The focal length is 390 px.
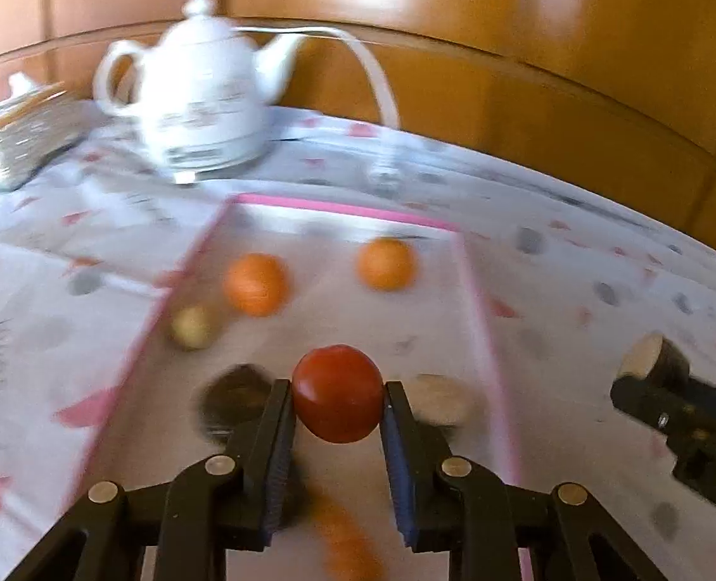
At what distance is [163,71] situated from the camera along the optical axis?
0.302 m

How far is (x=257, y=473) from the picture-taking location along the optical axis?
7.5cm

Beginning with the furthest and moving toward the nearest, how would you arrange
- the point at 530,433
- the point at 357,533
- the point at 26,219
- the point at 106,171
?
the point at 106,171 → the point at 26,219 → the point at 530,433 → the point at 357,533

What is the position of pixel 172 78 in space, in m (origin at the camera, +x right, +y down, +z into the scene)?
(-0.176, -0.207, 0.304)

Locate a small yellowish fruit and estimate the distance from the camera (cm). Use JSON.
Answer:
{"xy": [194, 327], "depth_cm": 20.1}

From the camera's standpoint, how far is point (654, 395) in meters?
0.138

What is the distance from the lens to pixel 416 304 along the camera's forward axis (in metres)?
0.270

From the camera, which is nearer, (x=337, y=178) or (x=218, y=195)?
(x=218, y=195)

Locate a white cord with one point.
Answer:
(377, 82)

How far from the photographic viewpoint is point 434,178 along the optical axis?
1.449 feet

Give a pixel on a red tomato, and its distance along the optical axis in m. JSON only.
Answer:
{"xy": [337, 402], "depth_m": 0.108}

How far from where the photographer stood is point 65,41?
427mm

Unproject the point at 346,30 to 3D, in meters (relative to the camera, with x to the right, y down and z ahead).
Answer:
(-0.010, -0.328, 0.413)

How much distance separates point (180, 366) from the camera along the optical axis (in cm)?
20.2

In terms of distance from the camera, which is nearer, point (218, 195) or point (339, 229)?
point (339, 229)

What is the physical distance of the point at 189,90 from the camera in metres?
0.312

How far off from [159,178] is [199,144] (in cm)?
6.4

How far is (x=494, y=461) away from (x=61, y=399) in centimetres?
23.9

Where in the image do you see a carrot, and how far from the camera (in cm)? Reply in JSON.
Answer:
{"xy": [348, 550], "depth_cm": 13.0}

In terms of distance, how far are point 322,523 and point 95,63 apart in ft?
2.352

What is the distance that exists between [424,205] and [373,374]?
0.947 feet

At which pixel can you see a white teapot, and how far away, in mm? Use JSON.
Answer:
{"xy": [206, 95], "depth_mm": 318}
